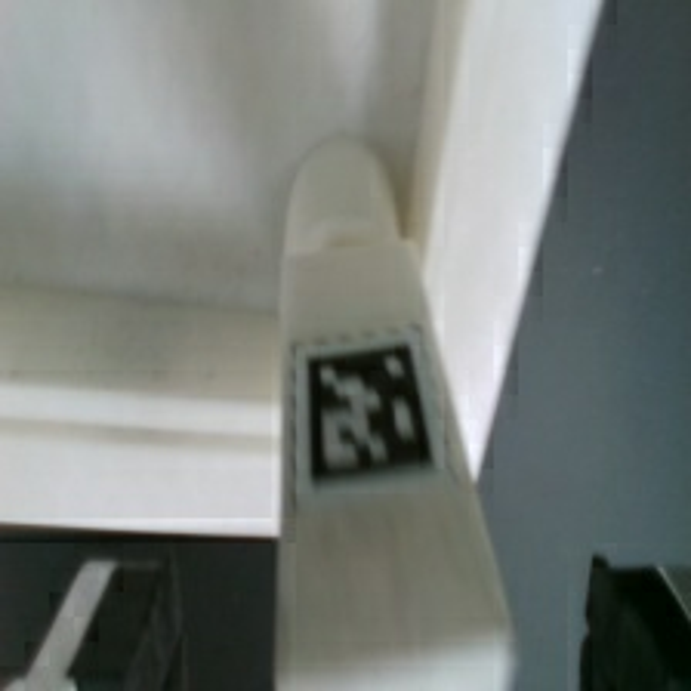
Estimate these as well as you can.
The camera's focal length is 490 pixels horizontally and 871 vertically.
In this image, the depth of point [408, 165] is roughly 136 mm.
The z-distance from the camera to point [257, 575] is 221 mm.
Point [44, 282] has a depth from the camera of 143 mm.
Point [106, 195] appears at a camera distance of 135 mm.
